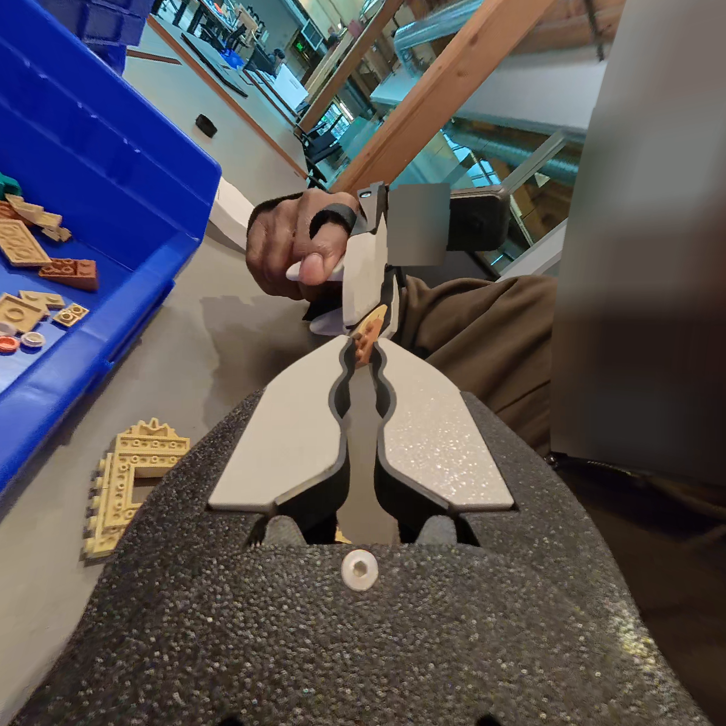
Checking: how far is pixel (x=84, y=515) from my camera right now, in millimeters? 128 millimeters
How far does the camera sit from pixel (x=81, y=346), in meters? 0.118 meters
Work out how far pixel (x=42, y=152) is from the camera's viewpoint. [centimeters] 18.0 centimeters
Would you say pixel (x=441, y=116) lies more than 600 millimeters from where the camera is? yes
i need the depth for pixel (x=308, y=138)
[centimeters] 436.7 centimeters
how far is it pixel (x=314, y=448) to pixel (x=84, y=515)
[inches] 4.9 inches
